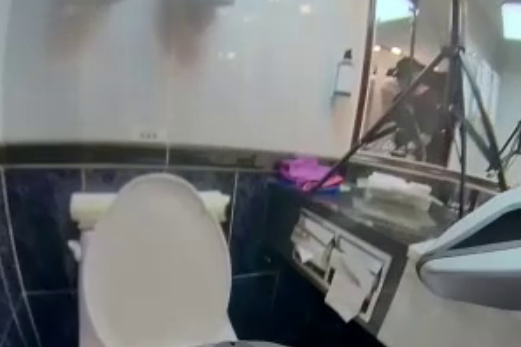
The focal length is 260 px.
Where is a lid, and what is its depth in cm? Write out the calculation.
Position in the image: (155, 272)
Opposite edges: (84, 280), (227, 247)
Apparent size = √((227 − 84)² + (280 − 247)²) = 147 px
Real size ≈ 34.6 cm
Depth = focal length × real size / apparent size = 260 × 34.6 / 147 = 61.2 cm
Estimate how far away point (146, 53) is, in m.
0.634
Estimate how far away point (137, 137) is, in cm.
70.2
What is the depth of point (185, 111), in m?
0.726
